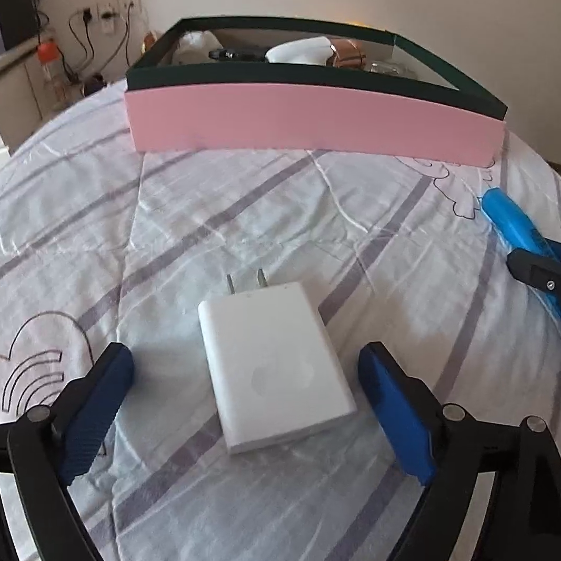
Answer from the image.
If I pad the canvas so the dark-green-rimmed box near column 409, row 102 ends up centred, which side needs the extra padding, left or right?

right

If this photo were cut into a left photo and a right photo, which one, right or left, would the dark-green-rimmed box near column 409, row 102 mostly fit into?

right

